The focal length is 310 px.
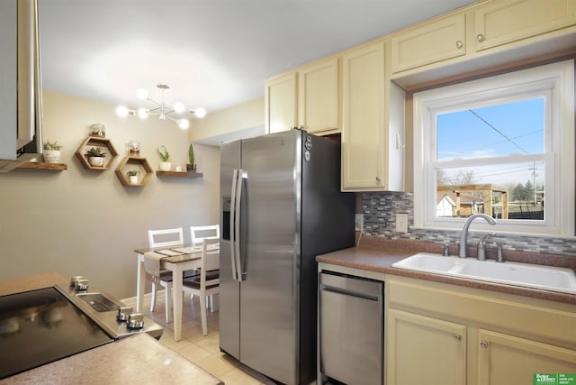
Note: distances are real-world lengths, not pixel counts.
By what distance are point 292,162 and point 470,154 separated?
4.24 ft

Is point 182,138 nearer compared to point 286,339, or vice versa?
point 286,339

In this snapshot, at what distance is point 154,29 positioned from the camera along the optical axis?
204 cm

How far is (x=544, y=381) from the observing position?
4.42ft

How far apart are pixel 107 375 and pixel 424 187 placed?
2234mm

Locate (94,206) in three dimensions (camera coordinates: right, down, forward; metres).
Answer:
(-2.21, 0.15, 3.50)

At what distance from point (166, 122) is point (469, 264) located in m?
3.84

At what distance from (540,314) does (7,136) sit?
1857 mm

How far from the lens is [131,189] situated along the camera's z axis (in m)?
3.81

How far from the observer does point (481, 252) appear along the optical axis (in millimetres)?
1926

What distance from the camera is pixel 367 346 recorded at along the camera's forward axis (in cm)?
184

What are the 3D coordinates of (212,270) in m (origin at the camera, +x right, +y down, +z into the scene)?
(-0.77, 0.81, 3.17)

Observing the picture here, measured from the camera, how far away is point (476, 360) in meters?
1.50

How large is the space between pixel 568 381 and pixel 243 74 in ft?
9.42

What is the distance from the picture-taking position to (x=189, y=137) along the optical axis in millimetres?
4406

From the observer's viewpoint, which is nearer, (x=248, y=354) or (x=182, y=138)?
(x=248, y=354)

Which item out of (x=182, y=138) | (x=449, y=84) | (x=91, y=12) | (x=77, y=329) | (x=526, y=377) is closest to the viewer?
(x=77, y=329)

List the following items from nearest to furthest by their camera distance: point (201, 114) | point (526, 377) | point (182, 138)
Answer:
point (526, 377)
point (201, 114)
point (182, 138)

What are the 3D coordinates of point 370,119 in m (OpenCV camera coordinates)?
(0.59, -0.52, 2.21)

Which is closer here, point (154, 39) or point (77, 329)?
point (77, 329)

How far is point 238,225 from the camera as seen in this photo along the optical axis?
2223 millimetres

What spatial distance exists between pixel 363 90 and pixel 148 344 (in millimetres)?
2046

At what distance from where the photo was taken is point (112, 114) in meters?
3.67
